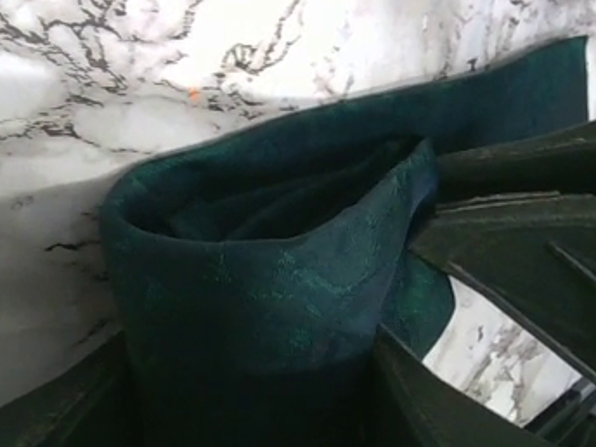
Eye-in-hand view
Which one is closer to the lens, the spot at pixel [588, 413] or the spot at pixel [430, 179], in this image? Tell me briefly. the spot at pixel [430, 179]
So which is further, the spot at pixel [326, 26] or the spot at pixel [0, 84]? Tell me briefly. The spot at pixel [326, 26] is farther.
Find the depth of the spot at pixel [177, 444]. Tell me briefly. Estimated at 11.9 cm.
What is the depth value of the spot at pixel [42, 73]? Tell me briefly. That's 11.6 cm.
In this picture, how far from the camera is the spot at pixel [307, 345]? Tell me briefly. Its depth is about 11.3 cm.
